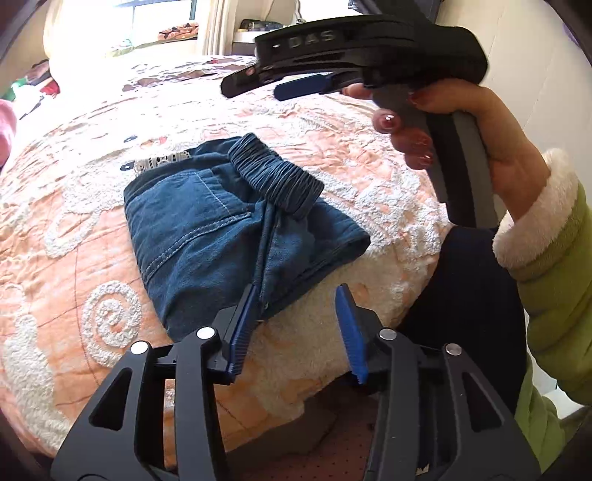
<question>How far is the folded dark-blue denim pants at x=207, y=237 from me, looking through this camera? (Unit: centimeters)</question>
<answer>13.8 centimetres.</answer>
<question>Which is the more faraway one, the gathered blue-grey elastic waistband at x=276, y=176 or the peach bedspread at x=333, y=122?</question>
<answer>The peach bedspread.</answer>
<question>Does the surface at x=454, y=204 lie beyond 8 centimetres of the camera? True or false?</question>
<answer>True.</answer>
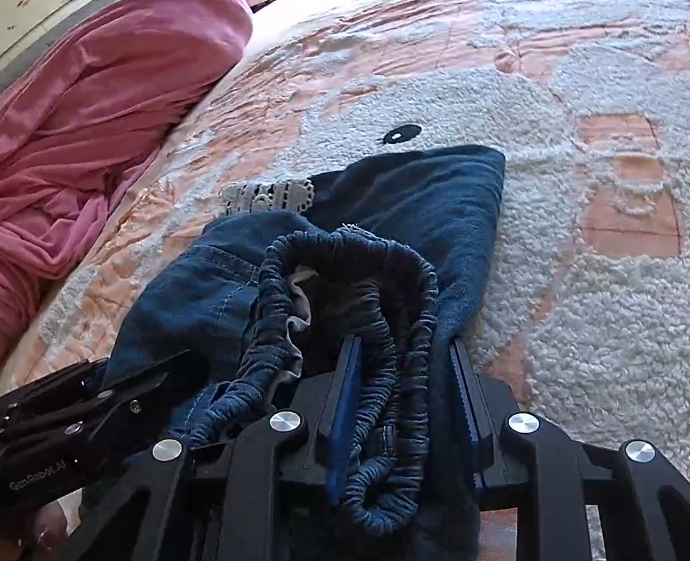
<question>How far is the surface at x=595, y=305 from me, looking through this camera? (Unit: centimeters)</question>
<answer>12.4 centimetres.</answer>
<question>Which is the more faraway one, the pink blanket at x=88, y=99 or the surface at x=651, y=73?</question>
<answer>The pink blanket at x=88, y=99.</answer>
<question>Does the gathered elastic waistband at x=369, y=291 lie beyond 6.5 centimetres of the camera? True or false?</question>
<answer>True.</answer>
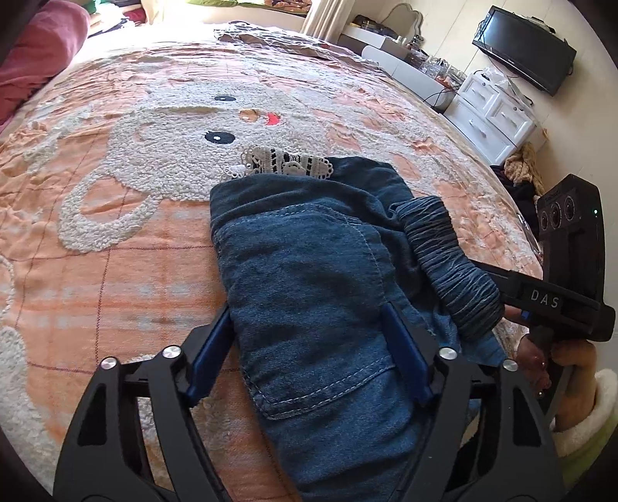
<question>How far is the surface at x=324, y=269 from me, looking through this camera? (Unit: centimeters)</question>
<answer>10.3 centimetres.</answer>
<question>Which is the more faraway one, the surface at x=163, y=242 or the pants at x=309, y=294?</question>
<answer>The surface at x=163, y=242.</answer>
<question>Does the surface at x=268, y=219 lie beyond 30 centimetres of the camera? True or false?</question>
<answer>False.</answer>
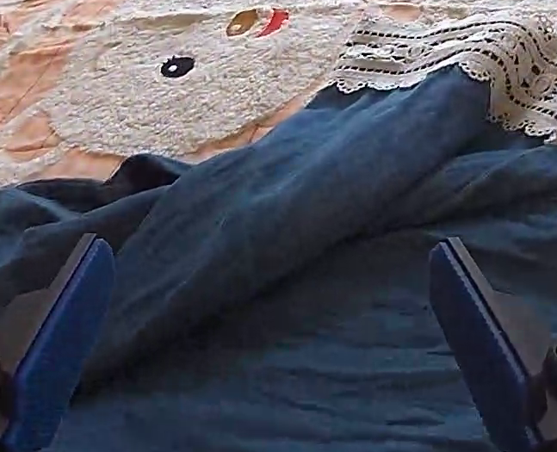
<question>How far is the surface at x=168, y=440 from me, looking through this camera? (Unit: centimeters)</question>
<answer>18.7 centimetres.</answer>
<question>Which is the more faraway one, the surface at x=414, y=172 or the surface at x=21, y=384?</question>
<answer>The surface at x=414, y=172.</answer>
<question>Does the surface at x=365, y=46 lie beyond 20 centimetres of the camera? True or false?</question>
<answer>True.</answer>
